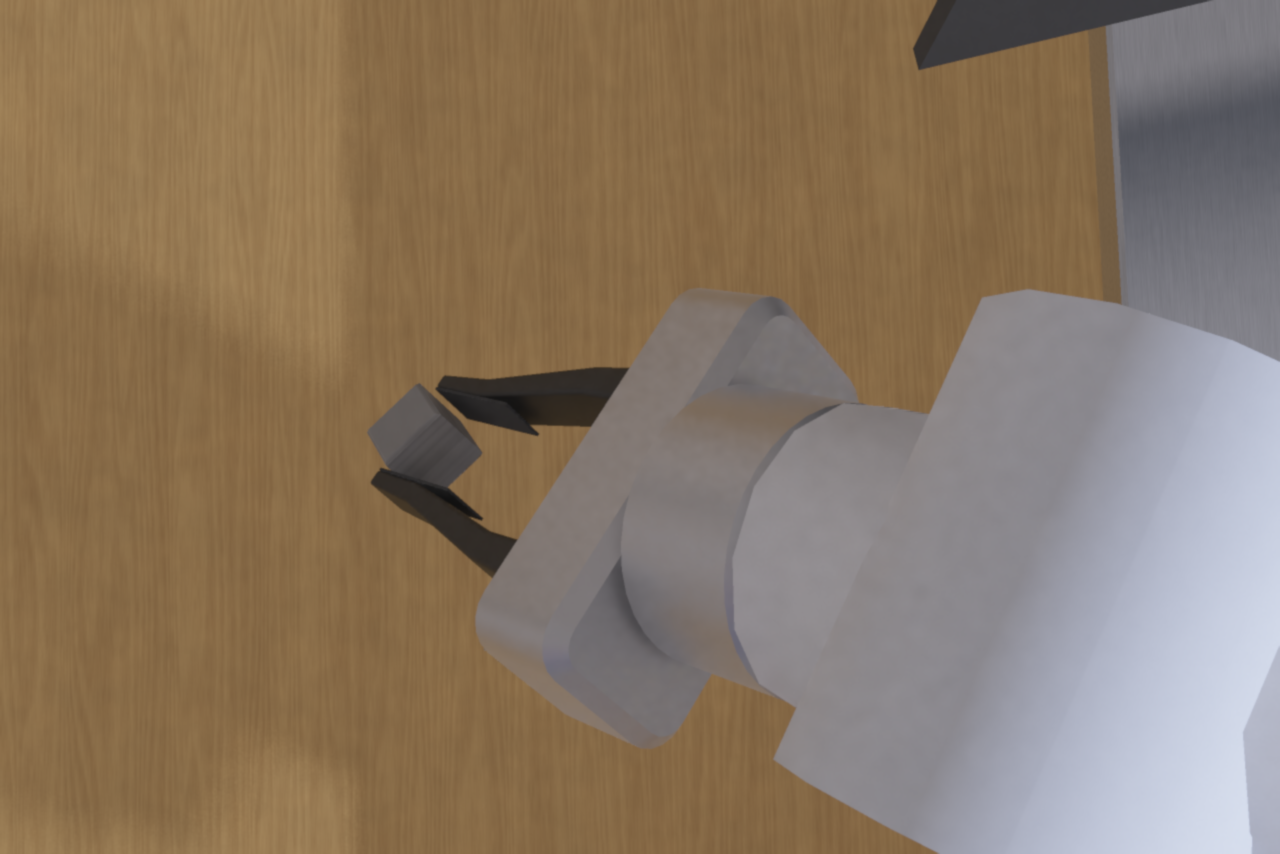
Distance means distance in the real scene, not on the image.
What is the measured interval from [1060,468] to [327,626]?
1.069 metres

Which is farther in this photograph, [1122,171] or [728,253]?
[728,253]

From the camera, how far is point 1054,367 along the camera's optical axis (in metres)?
0.311

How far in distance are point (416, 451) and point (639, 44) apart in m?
0.903

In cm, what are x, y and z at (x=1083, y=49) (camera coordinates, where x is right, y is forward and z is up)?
(36.8, 135.5, 31.3)

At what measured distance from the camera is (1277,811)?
294 millimetres

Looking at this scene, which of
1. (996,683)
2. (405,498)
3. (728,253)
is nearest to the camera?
(996,683)

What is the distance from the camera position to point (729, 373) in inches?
16.46

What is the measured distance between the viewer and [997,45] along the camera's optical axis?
0.557 meters

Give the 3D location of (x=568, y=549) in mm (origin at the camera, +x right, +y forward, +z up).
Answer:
(-18, 408, -31)

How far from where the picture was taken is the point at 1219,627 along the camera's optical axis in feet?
0.955

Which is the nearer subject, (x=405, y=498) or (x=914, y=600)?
(x=914, y=600)

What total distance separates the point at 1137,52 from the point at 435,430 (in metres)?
0.332

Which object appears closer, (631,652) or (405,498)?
(631,652)

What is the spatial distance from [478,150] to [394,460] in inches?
34.13

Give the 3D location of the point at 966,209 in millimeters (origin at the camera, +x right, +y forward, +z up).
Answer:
(268, 1342, 179)

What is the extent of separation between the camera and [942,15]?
0.516 meters

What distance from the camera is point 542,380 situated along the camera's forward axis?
49.4cm

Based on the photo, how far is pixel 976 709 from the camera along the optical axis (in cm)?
29.6

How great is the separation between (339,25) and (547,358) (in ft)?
1.080

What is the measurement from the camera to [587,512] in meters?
0.412

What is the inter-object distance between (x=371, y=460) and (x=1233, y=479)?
107.7 centimetres

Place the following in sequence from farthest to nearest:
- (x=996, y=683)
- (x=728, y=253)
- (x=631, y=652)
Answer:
1. (x=728, y=253)
2. (x=631, y=652)
3. (x=996, y=683)
